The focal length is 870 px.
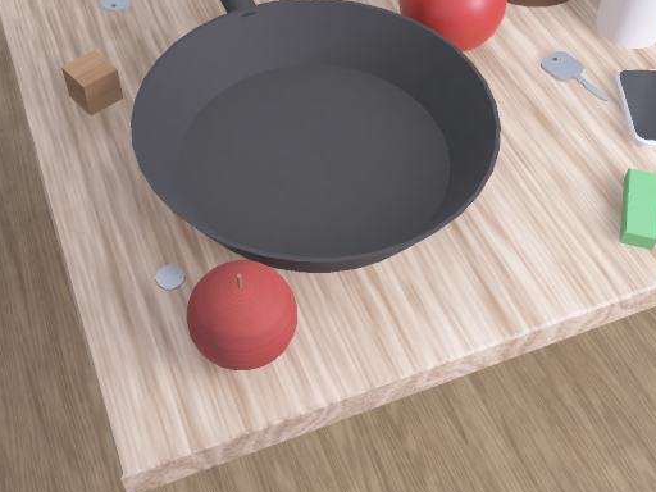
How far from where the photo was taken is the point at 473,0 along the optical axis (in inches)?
24.19

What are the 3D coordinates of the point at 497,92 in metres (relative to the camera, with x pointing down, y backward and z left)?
(-0.114, -0.646, -0.127)

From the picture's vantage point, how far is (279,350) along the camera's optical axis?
0.478 m

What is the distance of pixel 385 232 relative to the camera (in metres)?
0.559

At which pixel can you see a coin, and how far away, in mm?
[171,277], 535 mm

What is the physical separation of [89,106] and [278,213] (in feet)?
0.538

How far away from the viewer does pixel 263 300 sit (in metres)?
0.465

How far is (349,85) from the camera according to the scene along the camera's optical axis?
0.641 meters

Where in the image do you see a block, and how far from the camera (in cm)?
(639, 209), 56.6 cm

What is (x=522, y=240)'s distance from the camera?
564mm

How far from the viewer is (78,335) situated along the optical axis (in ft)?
4.431

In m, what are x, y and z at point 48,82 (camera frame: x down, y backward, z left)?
(-0.121, -0.638, 0.207)

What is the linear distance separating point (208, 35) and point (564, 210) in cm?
27.7

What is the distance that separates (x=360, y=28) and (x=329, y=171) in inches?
4.83

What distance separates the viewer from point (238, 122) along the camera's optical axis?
61.4 cm
